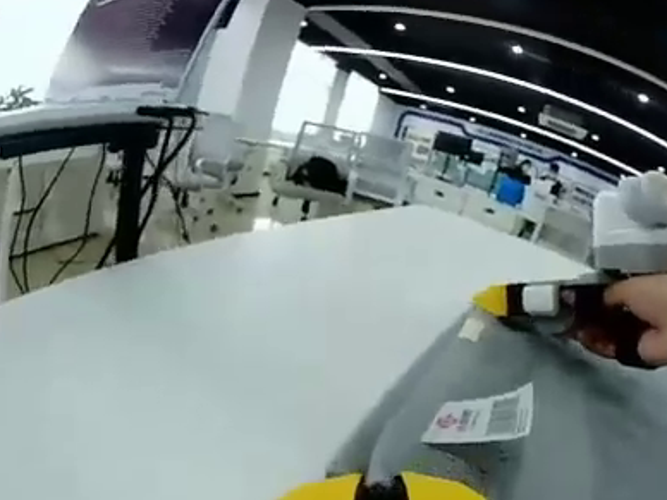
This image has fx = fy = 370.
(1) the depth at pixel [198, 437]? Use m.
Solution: About 0.126 meters from the camera.
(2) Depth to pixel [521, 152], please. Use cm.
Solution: Estimated at 554.5 centimeters.
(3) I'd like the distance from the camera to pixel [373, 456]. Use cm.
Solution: It's roughly 12.3 centimeters from the lens.
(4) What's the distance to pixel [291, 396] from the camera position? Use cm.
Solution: About 16.3 centimeters.
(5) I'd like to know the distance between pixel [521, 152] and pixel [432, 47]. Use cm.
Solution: ~238.5 centimeters
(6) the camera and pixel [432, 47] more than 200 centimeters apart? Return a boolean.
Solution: True
